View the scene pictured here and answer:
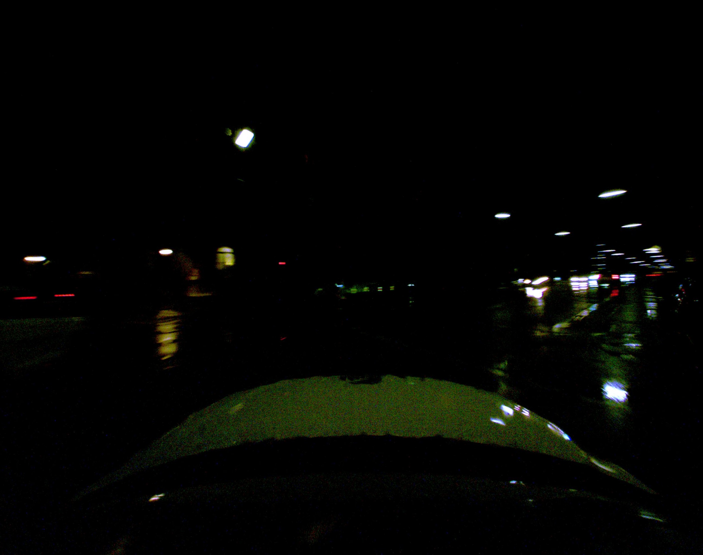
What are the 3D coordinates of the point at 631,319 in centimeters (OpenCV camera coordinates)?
(931, 147, 891)

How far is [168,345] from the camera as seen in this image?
19.8 ft

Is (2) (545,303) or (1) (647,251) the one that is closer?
(2) (545,303)

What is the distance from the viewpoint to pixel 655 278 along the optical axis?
21123 millimetres

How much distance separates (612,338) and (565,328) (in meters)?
1.15

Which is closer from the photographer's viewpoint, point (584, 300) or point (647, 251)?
point (584, 300)

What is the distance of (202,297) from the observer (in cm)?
2182

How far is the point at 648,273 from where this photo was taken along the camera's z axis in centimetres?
2141

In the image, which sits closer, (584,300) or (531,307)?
(531,307)

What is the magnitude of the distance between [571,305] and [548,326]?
6.91 m

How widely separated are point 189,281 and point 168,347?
1926 centimetres

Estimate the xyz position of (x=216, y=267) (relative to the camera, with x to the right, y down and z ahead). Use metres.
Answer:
(-12.36, -0.74, 23.20)

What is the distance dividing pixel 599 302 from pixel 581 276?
4626 centimetres

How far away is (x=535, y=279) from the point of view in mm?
35103

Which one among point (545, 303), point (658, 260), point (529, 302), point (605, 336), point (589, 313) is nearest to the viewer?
point (605, 336)

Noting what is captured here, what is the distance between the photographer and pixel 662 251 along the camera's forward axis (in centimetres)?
2083

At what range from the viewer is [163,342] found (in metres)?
6.33

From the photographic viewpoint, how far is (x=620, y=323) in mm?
8444

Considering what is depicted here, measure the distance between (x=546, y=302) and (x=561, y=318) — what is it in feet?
18.6

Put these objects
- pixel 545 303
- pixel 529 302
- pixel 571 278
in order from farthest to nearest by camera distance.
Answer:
1. pixel 571 278
2. pixel 529 302
3. pixel 545 303

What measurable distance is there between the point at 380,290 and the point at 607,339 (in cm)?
1755

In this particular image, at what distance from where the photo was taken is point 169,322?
9621mm

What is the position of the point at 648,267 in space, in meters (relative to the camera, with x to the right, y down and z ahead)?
(23.87, -0.72, 21.52)
